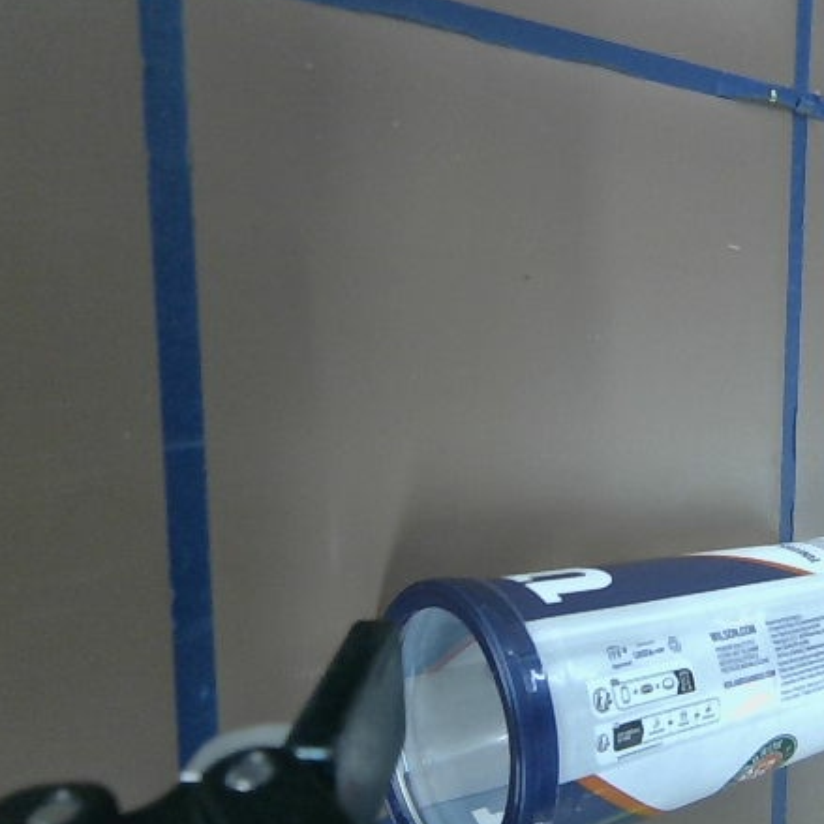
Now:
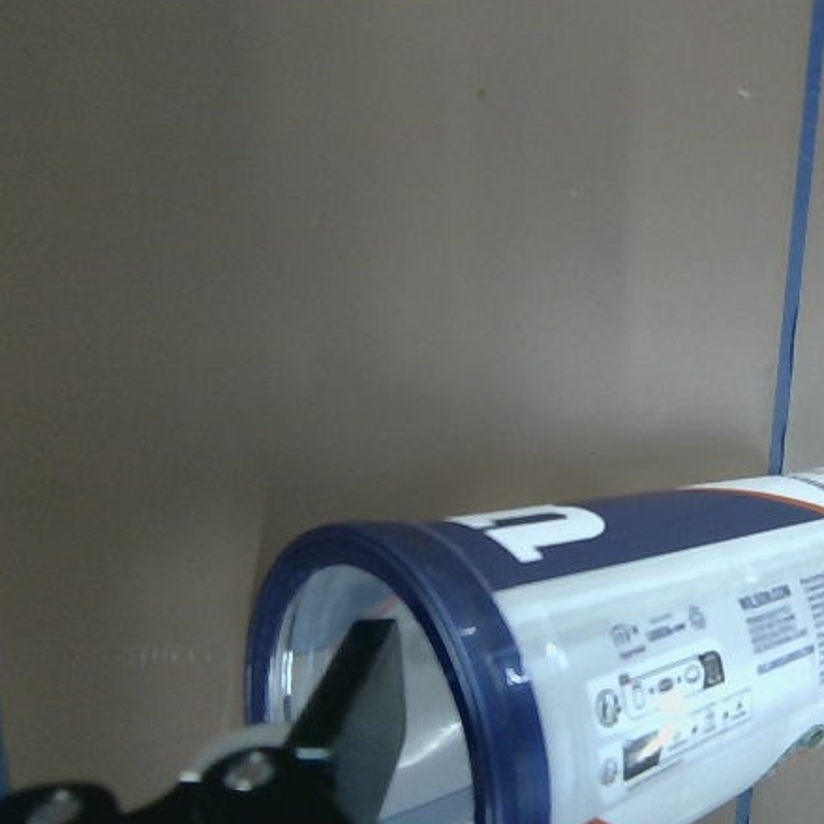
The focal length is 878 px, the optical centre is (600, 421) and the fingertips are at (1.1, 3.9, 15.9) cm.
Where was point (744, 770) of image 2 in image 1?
[719, 759]
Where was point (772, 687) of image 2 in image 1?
[737, 699]
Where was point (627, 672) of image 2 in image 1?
[617, 677]
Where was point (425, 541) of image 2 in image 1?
[483, 590]
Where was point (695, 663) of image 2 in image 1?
[671, 676]
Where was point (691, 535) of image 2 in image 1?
[676, 588]
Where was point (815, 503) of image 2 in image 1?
[791, 566]
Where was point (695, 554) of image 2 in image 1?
[676, 601]
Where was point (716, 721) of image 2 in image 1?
[688, 718]
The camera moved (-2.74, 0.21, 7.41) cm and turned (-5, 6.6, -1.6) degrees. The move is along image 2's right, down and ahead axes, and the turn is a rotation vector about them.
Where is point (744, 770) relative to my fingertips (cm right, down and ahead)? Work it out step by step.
Same point in image 1: (719, 759)
Lens distortion: small
Corrected for the turn = (719, 759) rotated by (5, -6.6, 1.6) degrees = (607, 673)
Parallax in x = 607 − 744 = -137 px
Pixels from centre = 607 − 600 = 7 px
Depth = (focal length × move right − pixels from centre × move ahead) / parallax = (878 × (-2.74) − 7 × 7.41) / (-137) = (-2405.72 − 51.87) / (-137) = -2457.59 / (-137) = 17.9 cm
Right of the camera = (x − centre x) × depth / focal length = (744 − 600) × 17.9 / 878 = 2.9 cm
Down from the camera = (y − centre y) × depth / focal length = (770 − 421) × 17.9 / 878 = 7.1 cm
Offset = (right, down, depth) − fingertips = (2.9, 7.1, 17.9) − (1.1, 3.9, 15.9) = (1.8, 3.2, 2.0) cm
Between the fingers? no
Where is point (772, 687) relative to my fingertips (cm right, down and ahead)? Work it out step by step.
Same point in image 1: (737, 699)
Lens distortion: small
Corrected for the turn = (737, 699) rotated by (5, -6.6, 1.6) degrees = (626, 616)
Parallax in x = 626 − 772 = -146 px
Pixels from centre = 626 − 600 = 26 px
Depth = (focal length × move right − pixels from centre × move ahead) / parallax = (878 × (-2.74) − 26 × 7.41) / (-146) = (-2405.72 − 192.66) / (-146) = -2598.38 / (-146) = 17.8 cm
Right of the camera = (x − centre x) × depth / focal length = (772 − 600) × 17.8 / 878 = 3.5 cm
Down from the camera = (y − centre y) × depth / focal length = (687 − 421) × 17.8 / 878 = 5.4 cm
Offset = (right, down, depth) − fingertips = (3.5, 5.4, 17.8) − (1.1, 3.9, 15.9) = (2.4, 1.5, 1.9) cm
Between the fingers? no
